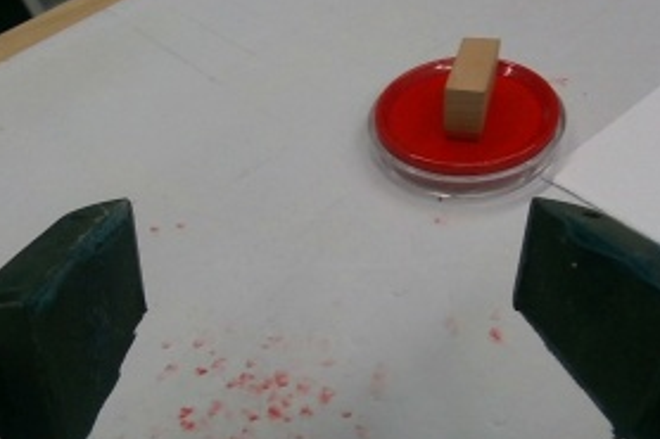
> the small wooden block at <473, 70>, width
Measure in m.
about 0.016 m
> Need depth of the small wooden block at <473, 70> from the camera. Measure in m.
about 0.196 m
